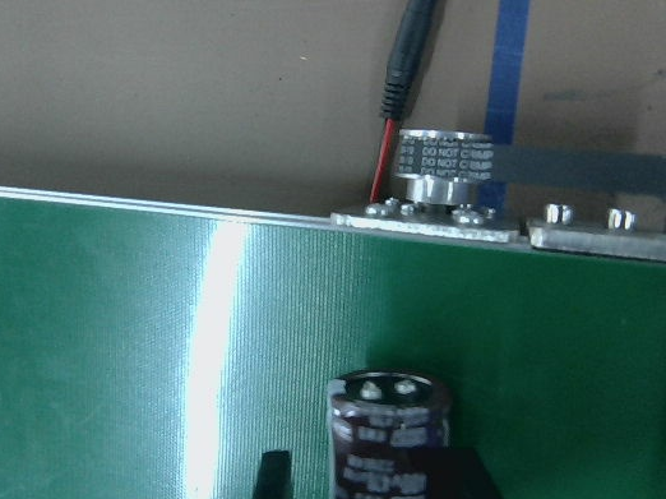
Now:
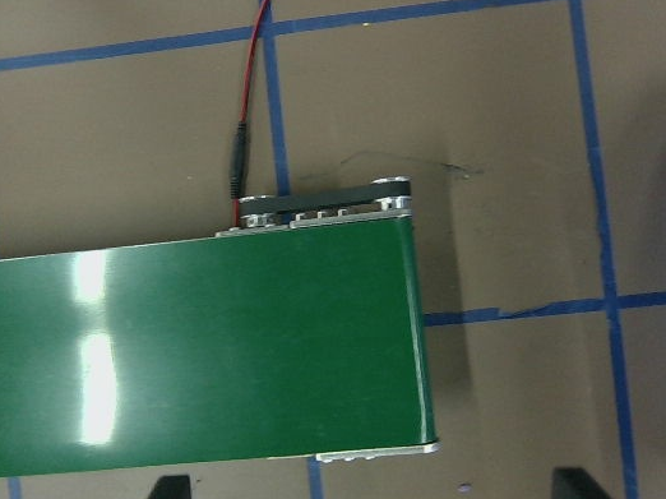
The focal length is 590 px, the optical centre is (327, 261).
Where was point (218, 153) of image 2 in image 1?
[373, 12]
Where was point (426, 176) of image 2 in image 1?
out of view
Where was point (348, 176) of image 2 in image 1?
[665, 110]
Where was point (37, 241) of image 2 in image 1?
[20, 139]
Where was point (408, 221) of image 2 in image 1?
out of view
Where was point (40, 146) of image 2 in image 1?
out of view
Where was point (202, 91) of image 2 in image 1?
out of view
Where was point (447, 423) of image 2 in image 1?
out of view
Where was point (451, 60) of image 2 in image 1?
out of view
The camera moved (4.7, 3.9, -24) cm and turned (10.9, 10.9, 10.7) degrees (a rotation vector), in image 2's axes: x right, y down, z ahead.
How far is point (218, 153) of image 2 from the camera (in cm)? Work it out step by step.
Same point in image 1: (373, 12)
Lens distortion: small
With the camera's turn undone = (373, 12) rotated by (-10.9, -10.9, -10.7) degrees = (227, 140)
Disparity in y = 140 - 153 = -13 px
Pixels from centre = 140 - 261 = -121 px
Depth = (focal length × move down - pixels from centre × move ahead) / disparity = (590 × 3.9 - (-121) × (-24)) / (-13) = (2301 - 2904) / (-13) = -603 / (-13) = 46.4 cm
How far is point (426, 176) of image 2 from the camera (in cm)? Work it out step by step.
Same point in image 1: out of view, so can't triangulate
Depth ≈ 45.1 cm
